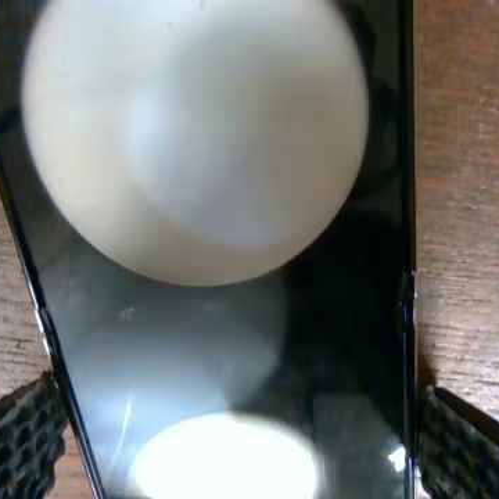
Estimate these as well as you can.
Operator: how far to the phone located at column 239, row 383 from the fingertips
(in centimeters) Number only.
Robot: 0.6
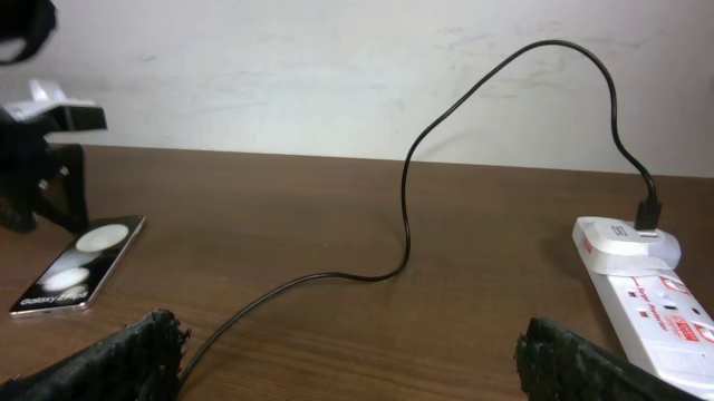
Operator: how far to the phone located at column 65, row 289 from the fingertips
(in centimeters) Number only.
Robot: 40.0
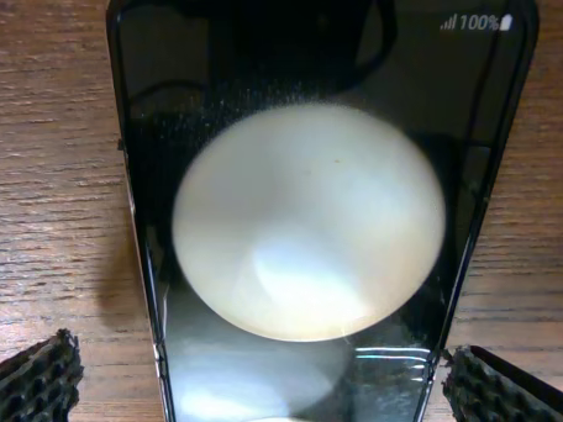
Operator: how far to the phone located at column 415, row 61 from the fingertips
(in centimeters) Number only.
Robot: 7.2
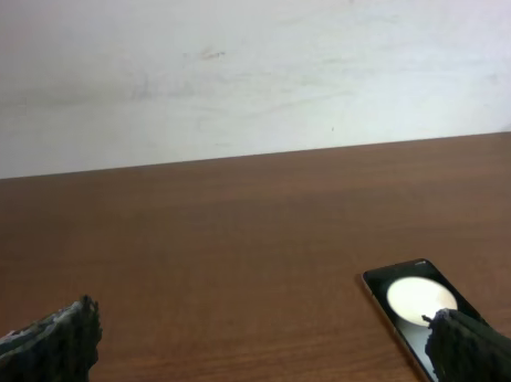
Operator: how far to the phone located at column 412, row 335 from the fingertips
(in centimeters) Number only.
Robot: 23.2
